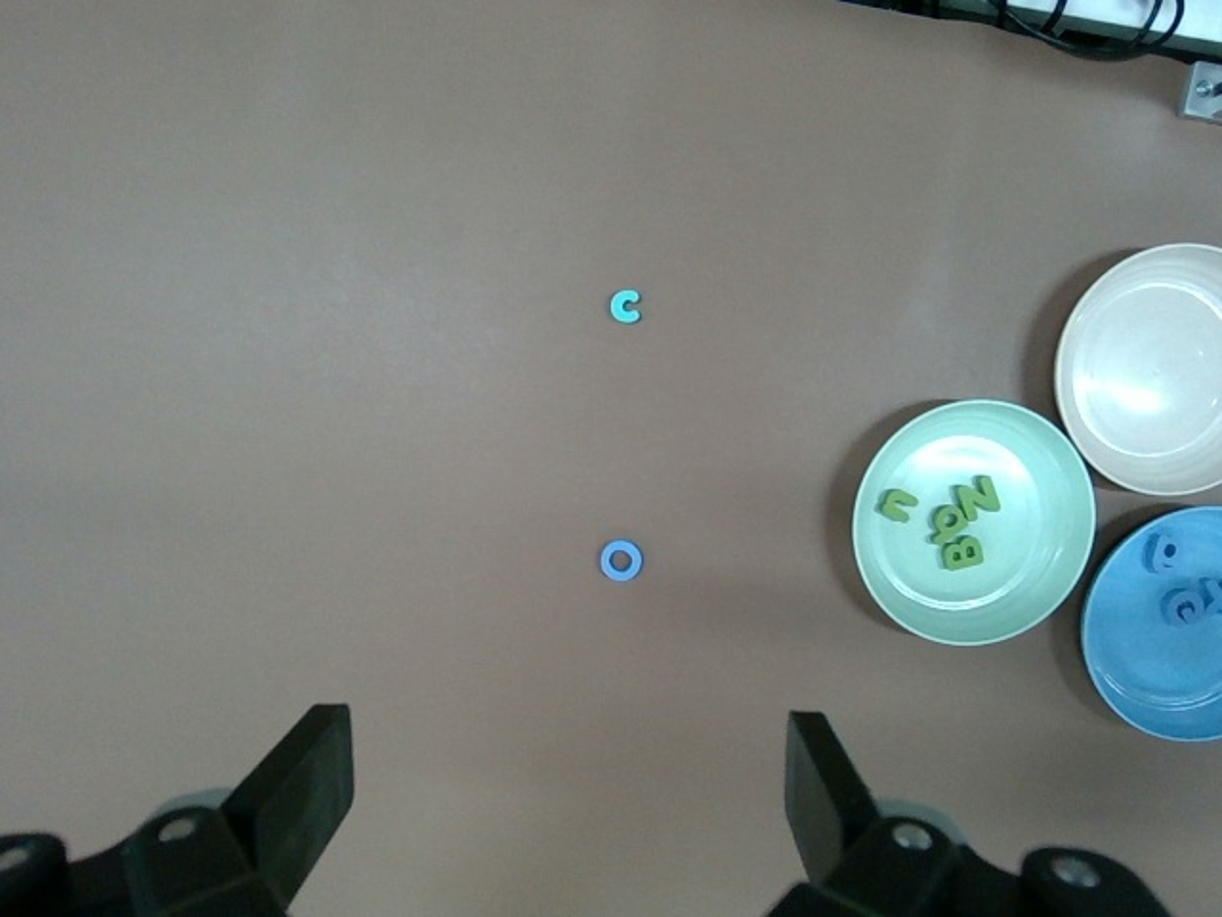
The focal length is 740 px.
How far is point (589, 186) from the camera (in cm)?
57.2
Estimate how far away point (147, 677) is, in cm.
59.6
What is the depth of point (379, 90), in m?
0.560
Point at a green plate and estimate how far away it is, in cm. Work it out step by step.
Location: (974, 514)
Opposite edges: (974, 402), (974, 644)
Size in pixels = 644 - 402 = 242 px
Real size ≈ 19.6 cm
Depth = focal length × real size / size in pixels = 740 × 19.6 / 242 = 59.9 cm
